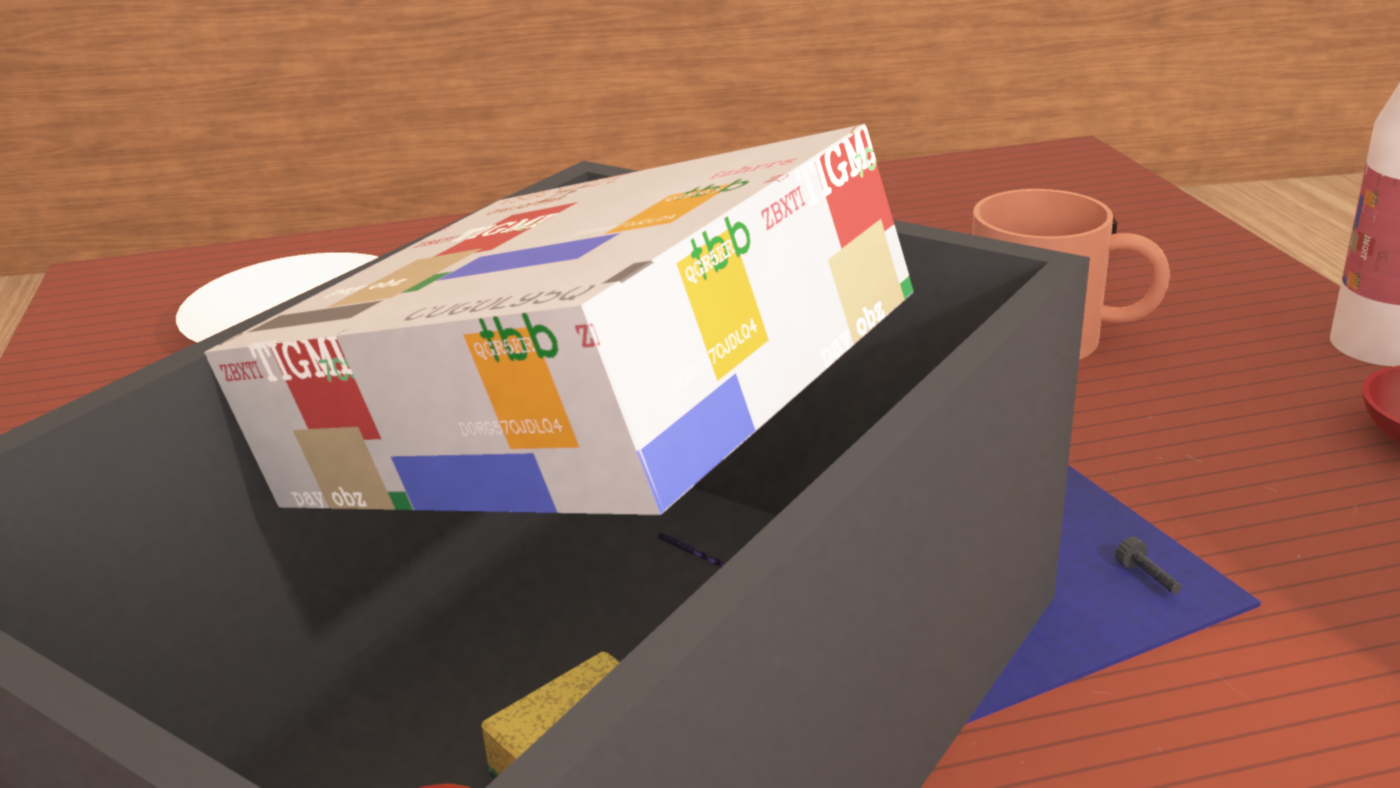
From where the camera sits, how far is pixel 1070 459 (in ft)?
2.336

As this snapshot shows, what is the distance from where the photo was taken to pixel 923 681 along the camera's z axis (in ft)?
1.568

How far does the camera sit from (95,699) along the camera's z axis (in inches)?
12.53

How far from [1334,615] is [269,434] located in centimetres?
46.4

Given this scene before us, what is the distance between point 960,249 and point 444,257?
20.9 centimetres

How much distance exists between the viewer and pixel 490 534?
0.646m

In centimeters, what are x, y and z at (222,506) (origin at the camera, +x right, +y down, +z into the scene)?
(-18.4, 4.3, 50.5)

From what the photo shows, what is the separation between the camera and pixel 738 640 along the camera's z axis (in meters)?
0.344

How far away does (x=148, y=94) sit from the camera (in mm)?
2840

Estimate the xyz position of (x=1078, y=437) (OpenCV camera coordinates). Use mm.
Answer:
(212, 24, 732)

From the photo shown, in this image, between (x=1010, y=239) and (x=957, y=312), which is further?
(x=1010, y=239)

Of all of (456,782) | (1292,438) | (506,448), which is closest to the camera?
(506,448)

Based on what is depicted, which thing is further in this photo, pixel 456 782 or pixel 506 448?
pixel 456 782

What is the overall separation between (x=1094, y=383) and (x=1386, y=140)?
20.9 cm

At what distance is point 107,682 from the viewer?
48.0cm

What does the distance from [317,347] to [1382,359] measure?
2.103 feet

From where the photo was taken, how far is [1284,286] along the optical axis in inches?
35.03
